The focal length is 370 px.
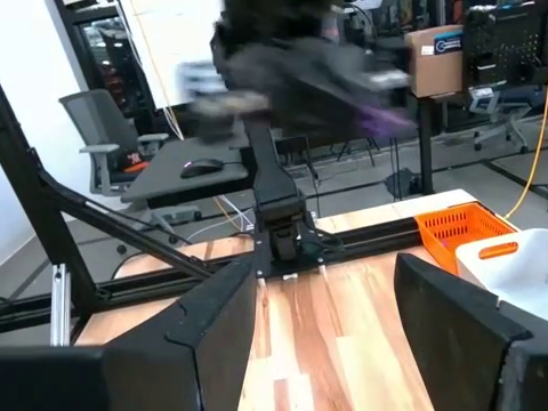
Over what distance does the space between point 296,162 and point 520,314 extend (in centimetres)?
362.5

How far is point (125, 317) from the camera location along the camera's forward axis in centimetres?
63.4

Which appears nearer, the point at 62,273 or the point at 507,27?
the point at 62,273

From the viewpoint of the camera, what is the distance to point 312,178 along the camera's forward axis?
3.278m

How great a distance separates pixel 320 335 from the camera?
19.77 inches

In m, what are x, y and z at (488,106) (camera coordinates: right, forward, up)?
(1.845, 3.053, 0.851)

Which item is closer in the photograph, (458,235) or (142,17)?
(458,235)

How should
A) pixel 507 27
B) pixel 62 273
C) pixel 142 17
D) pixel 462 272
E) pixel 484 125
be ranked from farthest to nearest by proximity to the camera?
pixel 484 125 → pixel 142 17 → pixel 507 27 → pixel 62 273 → pixel 462 272

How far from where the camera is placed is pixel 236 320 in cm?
8.1

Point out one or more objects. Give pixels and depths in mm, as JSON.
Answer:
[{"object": "grey tray", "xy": [540, 274], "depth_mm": 484}]

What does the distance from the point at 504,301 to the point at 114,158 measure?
2908 mm

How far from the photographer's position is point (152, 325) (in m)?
0.064

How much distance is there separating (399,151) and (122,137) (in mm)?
2412

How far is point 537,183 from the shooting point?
7.988 ft

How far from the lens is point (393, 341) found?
1.521 ft

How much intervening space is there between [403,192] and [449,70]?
922 mm

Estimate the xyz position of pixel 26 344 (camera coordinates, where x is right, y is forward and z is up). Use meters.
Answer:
(-0.393, 0.607, -0.221)

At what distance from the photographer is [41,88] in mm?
2993
